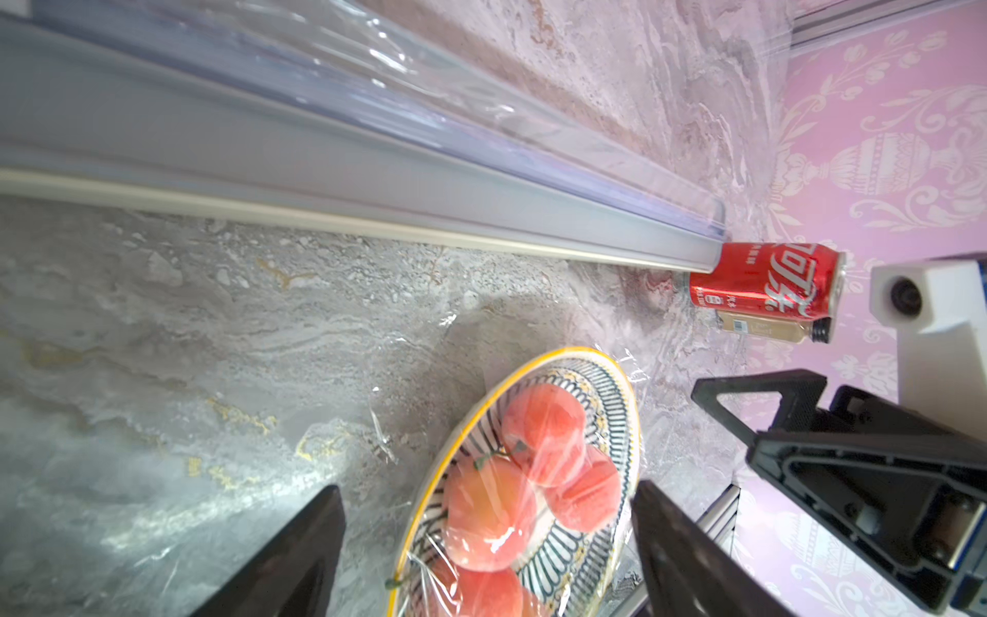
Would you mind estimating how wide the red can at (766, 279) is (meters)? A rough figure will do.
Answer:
0.06
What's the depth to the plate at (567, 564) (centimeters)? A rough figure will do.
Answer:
26
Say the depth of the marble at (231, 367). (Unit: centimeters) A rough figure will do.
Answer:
13
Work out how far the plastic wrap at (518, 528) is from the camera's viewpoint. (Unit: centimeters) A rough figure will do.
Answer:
16
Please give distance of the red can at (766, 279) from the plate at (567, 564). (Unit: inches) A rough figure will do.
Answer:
11
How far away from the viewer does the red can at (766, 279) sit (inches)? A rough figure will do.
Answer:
12
